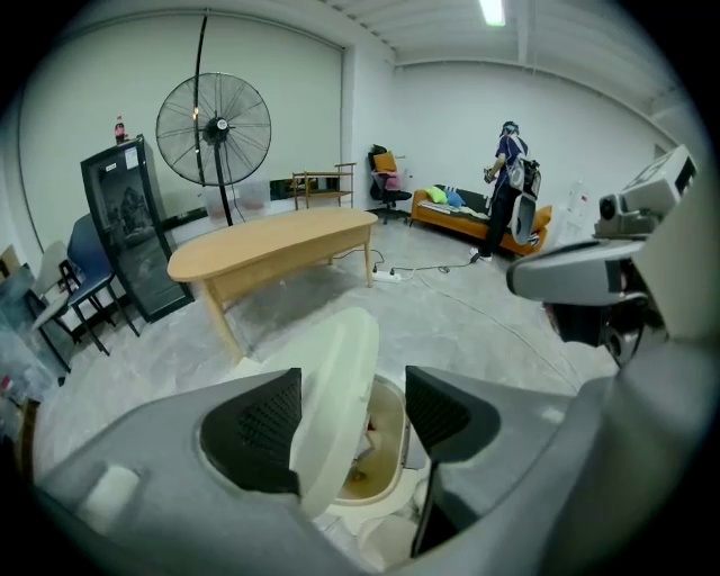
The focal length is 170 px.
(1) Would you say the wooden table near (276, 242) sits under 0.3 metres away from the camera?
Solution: no
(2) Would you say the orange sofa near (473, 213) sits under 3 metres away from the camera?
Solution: yes
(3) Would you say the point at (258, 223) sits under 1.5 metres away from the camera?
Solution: yes
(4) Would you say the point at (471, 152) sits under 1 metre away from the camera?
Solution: no
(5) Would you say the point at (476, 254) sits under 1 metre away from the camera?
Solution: no
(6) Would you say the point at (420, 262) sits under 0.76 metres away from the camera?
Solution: no
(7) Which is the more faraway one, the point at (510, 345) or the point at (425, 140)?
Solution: Farther: the point at (425, 140)
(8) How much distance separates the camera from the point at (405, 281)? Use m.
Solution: About 1.20 metres from the camera.
